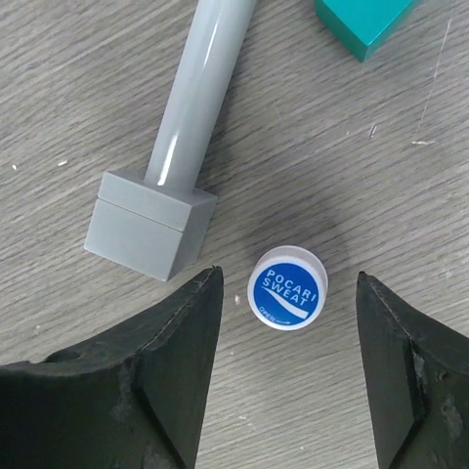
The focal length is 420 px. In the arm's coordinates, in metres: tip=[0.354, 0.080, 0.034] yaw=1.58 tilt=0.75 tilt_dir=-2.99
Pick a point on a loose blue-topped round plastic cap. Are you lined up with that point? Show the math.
Loose blue-topped round plastic cap: pixel (288, 289)
Spot straight below the gripper: (289, 278)
Error right in the picture ≈ 0.000 m
Error up in the picture ≈ -0.004 m
Picture right, in the arm's axes = (cos(yaw), sin(yaw)) = (cos(1.58), sin(1.58)) = (-0.009, 1.000)
Picture up, in the arm's axes = (-sin(yaw), cos(yaw)) = (-1.000, -0.009)
Move = error right · picture right + error up · picture up = 0.000 · (-0.009, 1.000) + (-0.004) · (-1.000, -0.009) = (0.004, 0.000) m
New position = tip + move = (0.354, 0.080) + (0.004, 0.000) = (0.358, 0.080) m
Distance to move = √(0.004² + 0.000²) = 0.004 m
Lined up (within 0.02 m)? 0.004 < 0.02, so yes
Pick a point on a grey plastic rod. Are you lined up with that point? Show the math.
Grey plastic rod: pixel (191, 98)
Spot straight below the gripper: (289, 278)
Error right in the picture ≈ -0.029 m
Error up in the picture ≈ 0.062 m
Picture right, in the arm's axes = (cos(yaw), sin(yaw)) = (cos(1.58), sin(1.58)) = (-0.009, 1.000)
Picture up, in the arm's axes = (-sin(yaw), cos(yaw)) = (-1.000, -0.009)
Move = error right · picture right + error up · picture up = -0.029 · (-0.009, 1.000) + 0.062 · (-1.000, -0.009) = (-0.062, -0.030) m
New position = tip + move = (0.354, 0.080) + (-0.062, -0.030) = (0.292, 0.050) m
Distance to move = √((-0.062)² + (-0.030)²) = 0.069 m
Lined up (within 0.02 m)? 0.069 ≥ 0.02, so no
